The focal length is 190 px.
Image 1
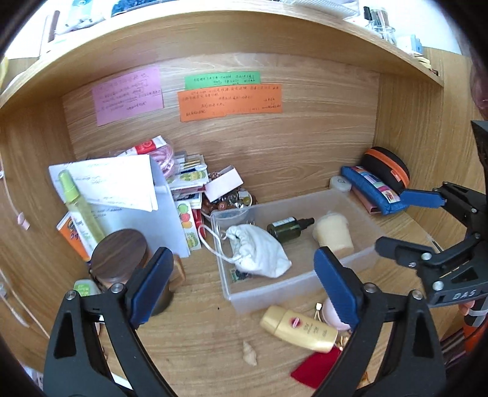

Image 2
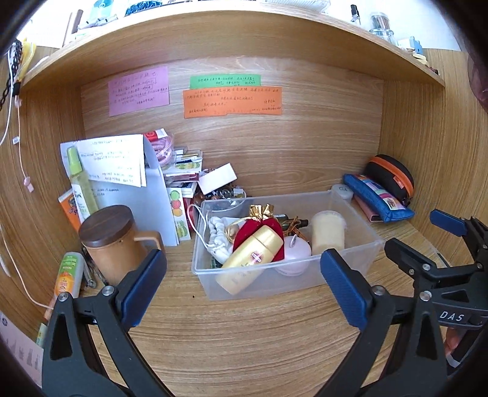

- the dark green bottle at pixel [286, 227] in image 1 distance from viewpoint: 33 cm.
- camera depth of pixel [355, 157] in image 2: 45 cm.
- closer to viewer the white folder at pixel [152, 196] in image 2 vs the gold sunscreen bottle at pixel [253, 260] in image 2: The gold sunscreen bottle.
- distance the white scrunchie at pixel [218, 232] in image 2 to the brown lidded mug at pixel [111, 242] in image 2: 16 cm.
